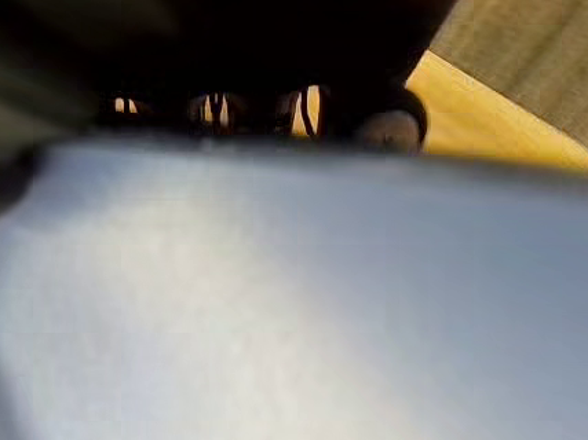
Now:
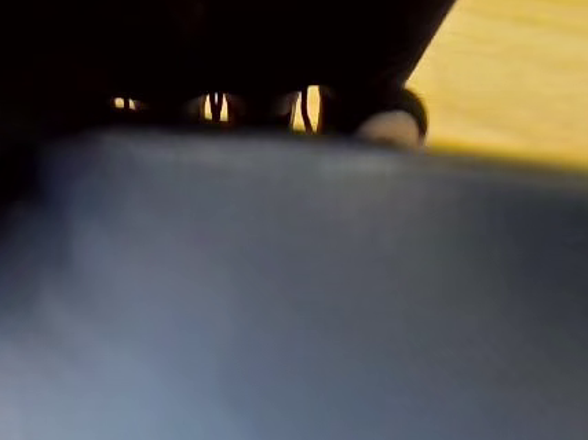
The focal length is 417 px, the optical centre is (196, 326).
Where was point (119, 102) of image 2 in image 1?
on the gripper
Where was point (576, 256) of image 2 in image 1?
on the gripper
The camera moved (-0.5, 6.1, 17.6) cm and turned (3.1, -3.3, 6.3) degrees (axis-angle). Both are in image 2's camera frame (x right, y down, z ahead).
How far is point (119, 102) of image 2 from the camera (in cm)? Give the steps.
Match in image 1: it moves with the camera, so can't triangulate
Estimated depth ≈ 7.0 cm
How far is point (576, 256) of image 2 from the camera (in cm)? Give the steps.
Match in image 1: it moves with the camera, so can't triangulate
Estimated depth ≈ 3.9 cm
